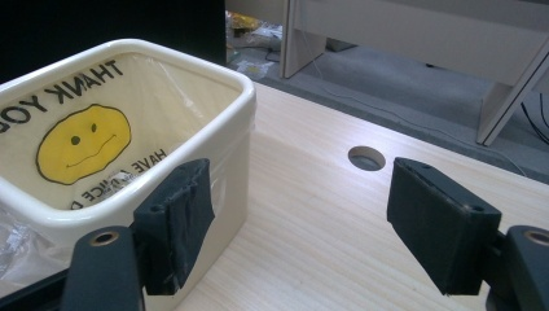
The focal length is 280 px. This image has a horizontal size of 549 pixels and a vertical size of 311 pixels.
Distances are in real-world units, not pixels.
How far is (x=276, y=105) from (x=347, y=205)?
0.711ft

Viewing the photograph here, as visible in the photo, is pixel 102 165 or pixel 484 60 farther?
pixel 484 60

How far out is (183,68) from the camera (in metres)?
0.242

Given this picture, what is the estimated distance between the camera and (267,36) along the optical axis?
220.9 centimetres

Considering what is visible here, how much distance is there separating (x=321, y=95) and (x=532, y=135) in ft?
3.817

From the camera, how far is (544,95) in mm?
1736

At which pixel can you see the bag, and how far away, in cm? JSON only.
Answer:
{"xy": [83, 139], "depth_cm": 25.5}

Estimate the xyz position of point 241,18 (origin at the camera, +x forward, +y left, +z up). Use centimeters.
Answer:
(227.3, 26.4, 110.7)

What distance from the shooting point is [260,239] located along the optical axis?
11.23 inches

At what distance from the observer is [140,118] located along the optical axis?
0.298 metres

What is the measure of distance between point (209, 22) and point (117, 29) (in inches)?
17.28

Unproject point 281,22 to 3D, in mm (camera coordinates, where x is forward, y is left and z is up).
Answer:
(1689, -45, 799)

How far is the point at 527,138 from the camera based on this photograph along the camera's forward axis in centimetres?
150.0

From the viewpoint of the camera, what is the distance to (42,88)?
0.707 ft

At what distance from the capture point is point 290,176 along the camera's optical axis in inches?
13.76

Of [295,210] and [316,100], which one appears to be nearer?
[295,210]

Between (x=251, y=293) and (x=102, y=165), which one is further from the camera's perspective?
(x=102, y=165)

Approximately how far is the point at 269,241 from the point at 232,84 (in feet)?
0.518
